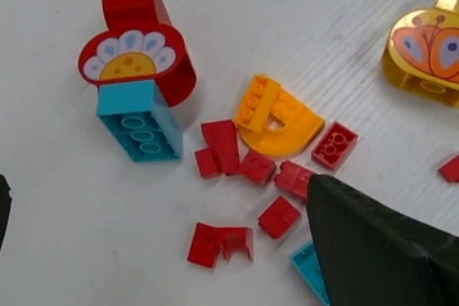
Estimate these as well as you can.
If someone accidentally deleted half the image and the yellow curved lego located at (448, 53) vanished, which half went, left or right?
right
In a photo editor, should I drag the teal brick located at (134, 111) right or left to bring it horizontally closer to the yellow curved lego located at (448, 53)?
right
